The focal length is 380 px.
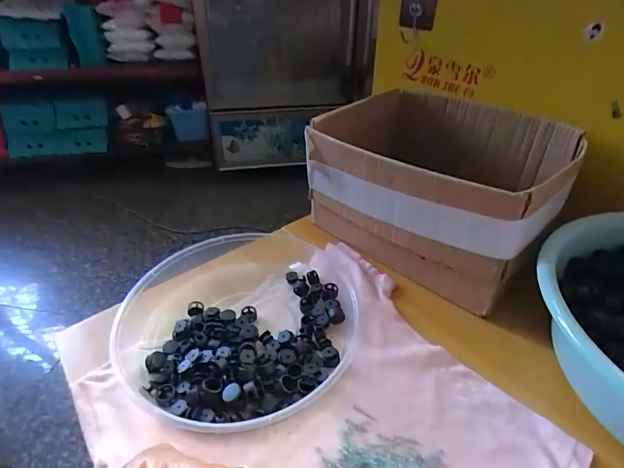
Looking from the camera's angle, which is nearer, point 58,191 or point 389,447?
point 389,447

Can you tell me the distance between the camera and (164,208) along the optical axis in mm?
1535

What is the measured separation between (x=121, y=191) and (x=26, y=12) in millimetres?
639

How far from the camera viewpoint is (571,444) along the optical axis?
300 mm

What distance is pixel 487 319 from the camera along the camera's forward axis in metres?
0.41

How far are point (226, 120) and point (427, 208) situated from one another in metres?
1.27

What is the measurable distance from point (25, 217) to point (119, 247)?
0.39 meters

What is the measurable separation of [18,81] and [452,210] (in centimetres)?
162.3

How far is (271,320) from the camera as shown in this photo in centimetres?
41.2

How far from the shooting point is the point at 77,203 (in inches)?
57.80

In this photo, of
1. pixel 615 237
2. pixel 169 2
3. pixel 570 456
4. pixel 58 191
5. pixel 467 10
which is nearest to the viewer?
pixel 570 456

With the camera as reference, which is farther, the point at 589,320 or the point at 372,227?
the point at 372,227

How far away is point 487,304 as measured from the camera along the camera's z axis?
398mm

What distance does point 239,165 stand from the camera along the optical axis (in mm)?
1610

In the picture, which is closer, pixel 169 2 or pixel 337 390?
pixel 337 390

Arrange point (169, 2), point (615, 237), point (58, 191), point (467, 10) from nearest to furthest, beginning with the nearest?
point (615, 237) < point (467, 10) < point (169, 2) < point (58, 191)

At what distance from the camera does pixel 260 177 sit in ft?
5.31

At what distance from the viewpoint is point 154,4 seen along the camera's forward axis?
131.7 cm

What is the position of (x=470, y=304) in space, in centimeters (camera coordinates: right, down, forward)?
(17.3, 7.6, 41.3)

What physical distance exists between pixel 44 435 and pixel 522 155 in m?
1.08

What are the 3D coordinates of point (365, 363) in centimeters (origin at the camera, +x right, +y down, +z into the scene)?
(5.1, 12.5, 36.6)

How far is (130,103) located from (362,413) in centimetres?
157.4

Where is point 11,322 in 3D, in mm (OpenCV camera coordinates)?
(-859, 251, 1084)
